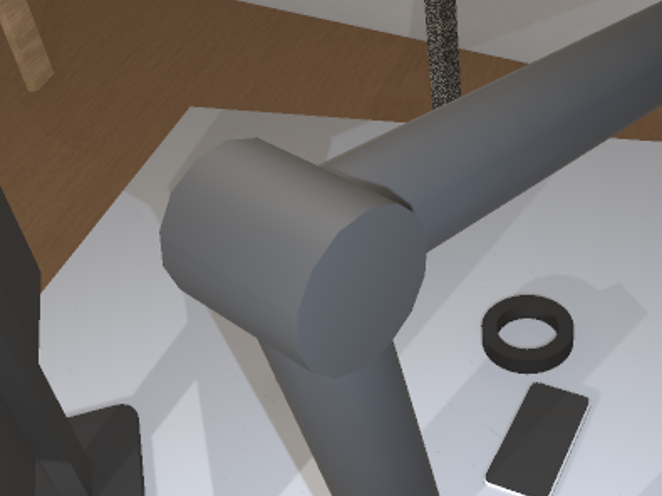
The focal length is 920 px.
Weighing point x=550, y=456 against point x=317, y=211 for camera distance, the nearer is point x=317, y=211.
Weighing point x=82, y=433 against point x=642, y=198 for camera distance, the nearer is point x=82, y=433.
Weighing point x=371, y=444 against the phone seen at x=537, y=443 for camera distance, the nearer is point x=371, y=444.
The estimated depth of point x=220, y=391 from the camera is 113.5 centimetres.
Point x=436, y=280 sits 123.1 centimetres from the camera.
